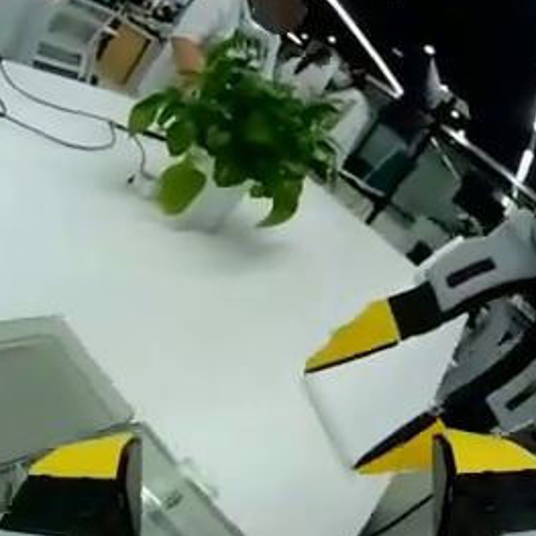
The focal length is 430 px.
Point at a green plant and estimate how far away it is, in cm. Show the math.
Location: (235, 129)
Edges: (164, 210), (286, 88)
Apparent size = sqrt((286 - 164)^2 + (210 - 88)^2) = 173 px
Physical size: about 27.6 cm
Depth = focal length * physical size / apparent size = 430 * 27.6 / 173 = 68.6 cm
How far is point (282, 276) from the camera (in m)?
0.791
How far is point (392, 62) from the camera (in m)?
5.130
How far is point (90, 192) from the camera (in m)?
0.594
